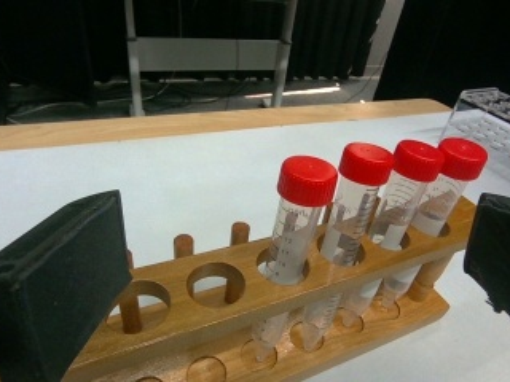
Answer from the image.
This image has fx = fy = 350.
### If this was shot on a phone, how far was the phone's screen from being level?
About 53°

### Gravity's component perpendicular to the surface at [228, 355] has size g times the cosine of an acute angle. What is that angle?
About 1°

